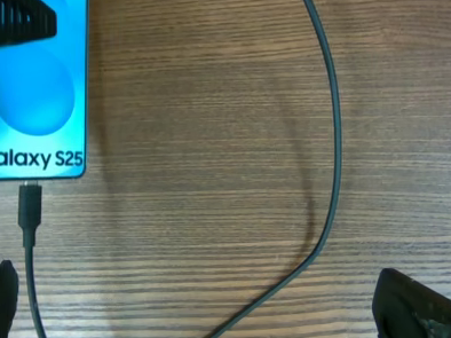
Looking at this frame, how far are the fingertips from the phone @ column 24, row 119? 150 mm.
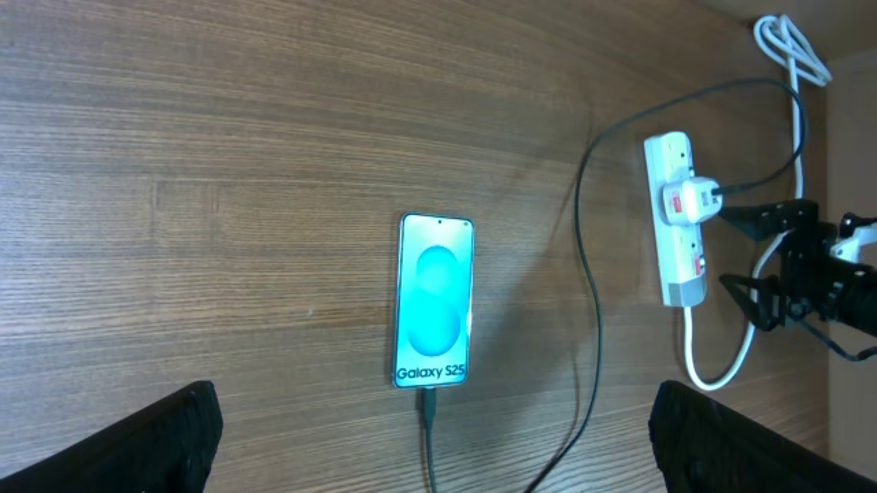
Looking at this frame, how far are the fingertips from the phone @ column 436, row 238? 291 mm.
